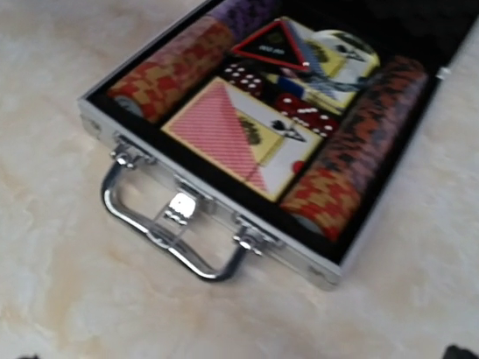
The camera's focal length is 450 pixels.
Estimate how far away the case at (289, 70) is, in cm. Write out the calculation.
Actual span ≈ 19.8 cm
Edge pixels: (187, 15), (412, 137)
Span in pixels = √((412 - 187)² + (137 - 15)²) = 256 px
Distance from the camera = focal length × actual span / span in pixels = 450 × 19.8 / 256 = 34.8 cm
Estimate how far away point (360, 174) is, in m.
0.269
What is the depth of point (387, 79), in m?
0.323
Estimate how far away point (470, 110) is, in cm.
37.6
